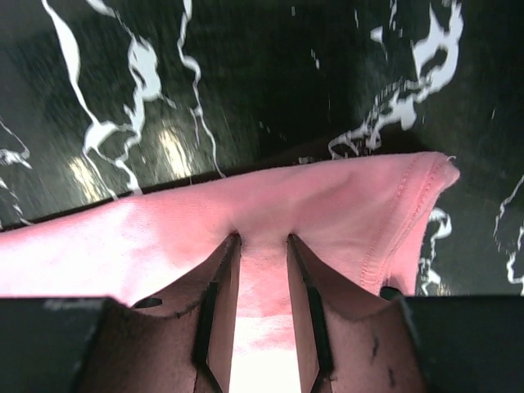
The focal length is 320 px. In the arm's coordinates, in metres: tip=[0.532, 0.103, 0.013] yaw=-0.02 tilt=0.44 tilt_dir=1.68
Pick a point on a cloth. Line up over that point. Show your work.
Cloth: at (359, 210)
Where the gripper would land: (261, 241)
Error right in the picture ~ 0.043 m
Error up in the picture ~ 0.018 m
Picture right, in the arm's axes = (cos(yaw), sin(yaw)) = (cos(-0.02), sin(-0.02)) = (1.000, -0.020)
Picture up, in the arm's axes = (-sin(yaw), cos(yaw)) = (0.020, 1.000)
Move = error right * picture right + error up * picture up = 0.043 * (1.000, -0.020) + 0.018 * (0.020, 1.000) = (0.043, 0.017) m
Goal = tip + move = (0.532, 0.103) + (0.043, 0.017) = (0.575, 0.120) m
Length of the move = sqrt(0.043**2 + 0.017**2) = 0.046 m
Already lined up (within 0.02 m)? 0.046 >= 0.02, so no
